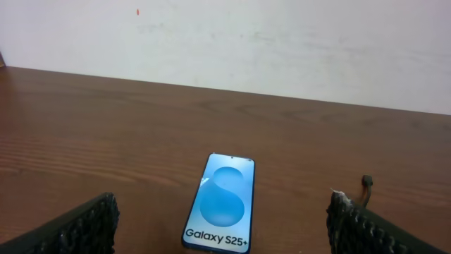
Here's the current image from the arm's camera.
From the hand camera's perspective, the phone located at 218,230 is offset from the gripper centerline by 0.142 m down.
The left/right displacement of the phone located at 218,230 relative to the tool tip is 0.009 m left.
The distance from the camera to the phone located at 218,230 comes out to 0.254 m.
